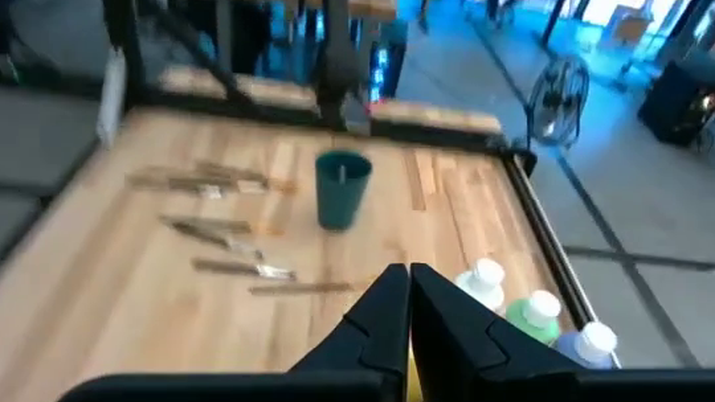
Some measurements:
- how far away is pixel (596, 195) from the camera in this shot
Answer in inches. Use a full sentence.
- From where the picture was taken, pixel (596, 195) is about 97.3 in away.
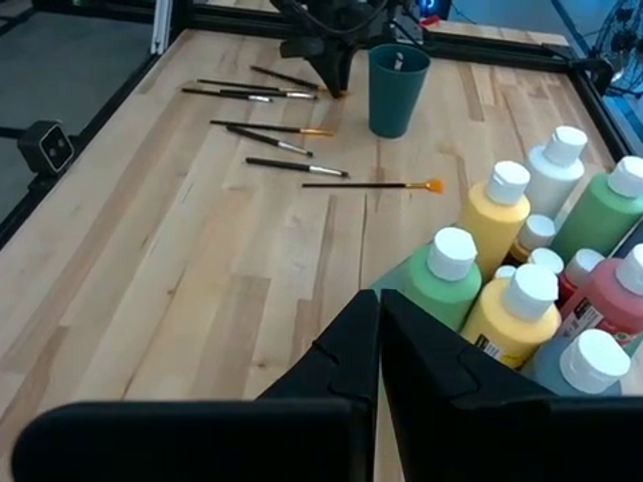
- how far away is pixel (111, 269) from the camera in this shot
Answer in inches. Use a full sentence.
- From where the picture was taken, pixel (111, 269) is about 17.4 in away.
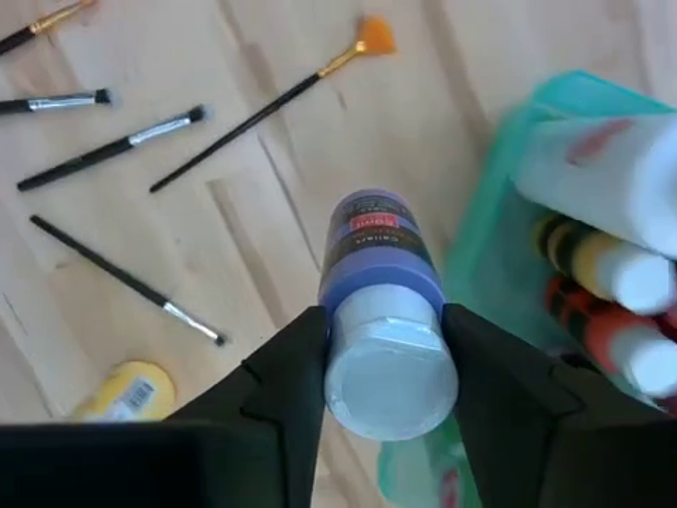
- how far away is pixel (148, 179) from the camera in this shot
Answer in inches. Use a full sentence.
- From where the picture was taken, pixel (148, 179) is about 11.6 in away.
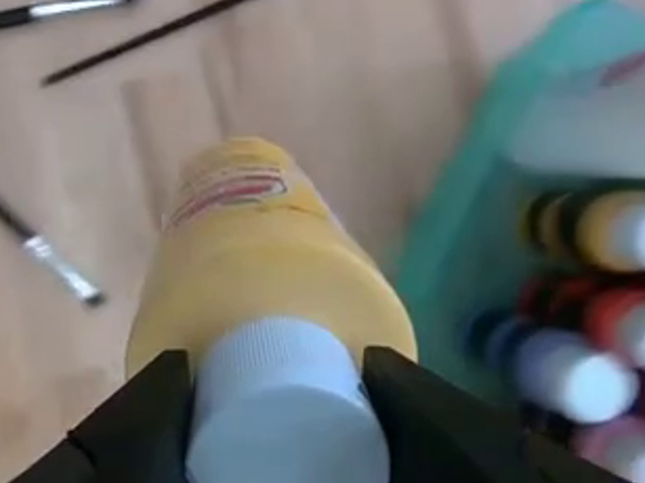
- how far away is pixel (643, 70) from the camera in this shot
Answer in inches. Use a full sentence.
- From where the picture was taken, pixel (643, 70) is about 10.1 in away.
